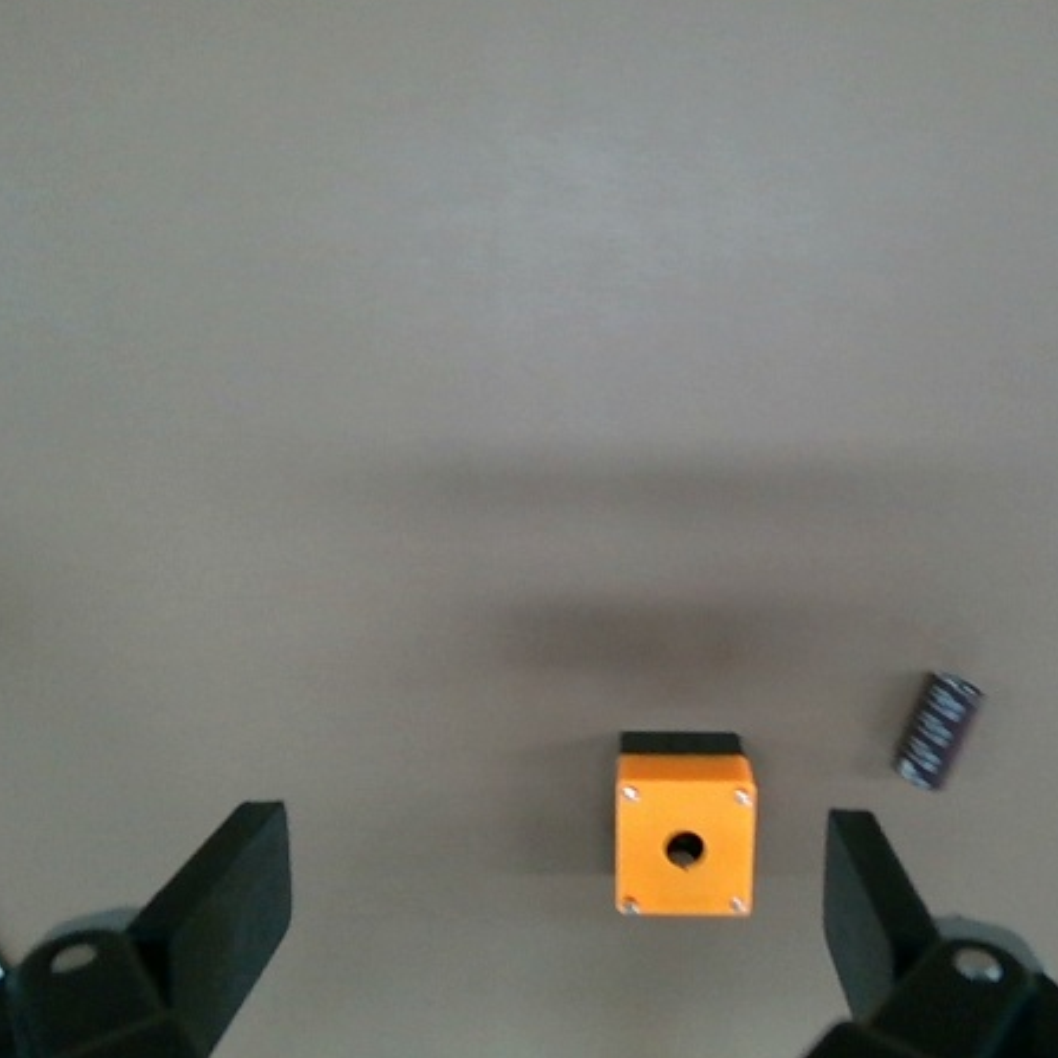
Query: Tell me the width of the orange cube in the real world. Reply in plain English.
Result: The real-world width of the orange cube is close to 7.5 cm.
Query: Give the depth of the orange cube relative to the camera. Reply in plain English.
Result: Judging by eye, the orange cube is 48.1 cm from the camera.
